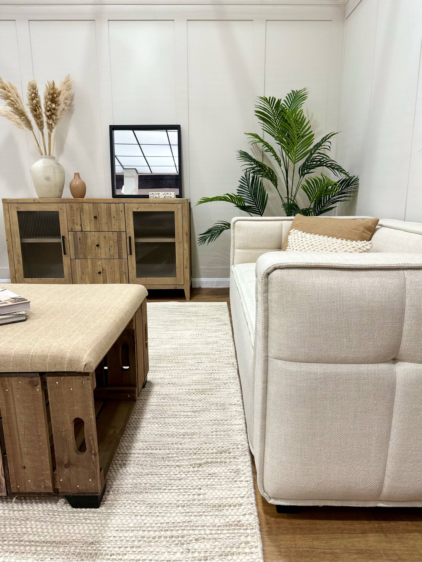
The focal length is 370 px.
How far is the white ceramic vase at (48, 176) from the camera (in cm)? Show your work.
Edge pixels: (48, 155), (48, 198)
Physical size ≈ 32.7 cm
Apparent size = 198 - 155 = 43 px
Depth = focal length · physical size / apparent size = 370 · 32.7 / 43 = 281.4 cm
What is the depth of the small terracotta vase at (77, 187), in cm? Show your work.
Edge pixels: (77, 172), (78, 198)
Physical size ≈ 20.6 cm
Apparent size = √((78 - 77)² + (198 - 172)²) = 26 px
Depth = focal length · physical size / apparent size = 370 · 20.6 / 26 = 293.2 cm
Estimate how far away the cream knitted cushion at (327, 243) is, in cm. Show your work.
Edge pixels: (287, 240), (371, 244)
Physical size ≈ 36.5 cm
Apparent size = √((371 - 287)² + (244 - 240)²) = 84 px
Depth = focal length · physical size / apparent size = 370 · 36.5 / 84 = 160.8 cm
